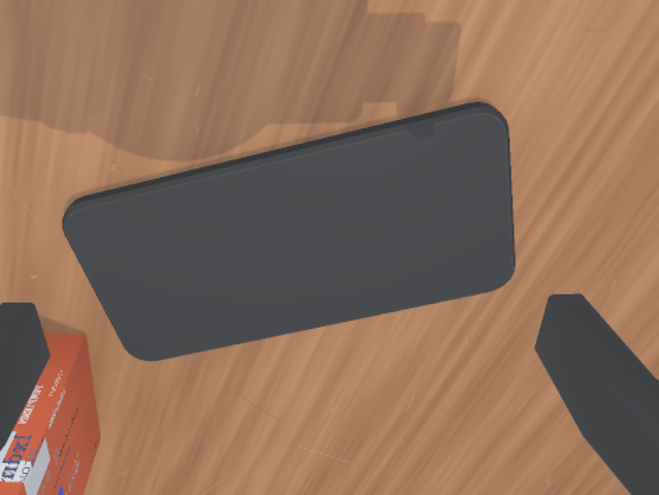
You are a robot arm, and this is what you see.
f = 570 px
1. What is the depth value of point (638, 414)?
Approx. 8.8 centimeters
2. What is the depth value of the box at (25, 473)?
Approx. 17.1 centimeters
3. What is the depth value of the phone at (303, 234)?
Approx. 20.1 centimeters
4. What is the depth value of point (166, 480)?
Approx. 27.8 centimeters
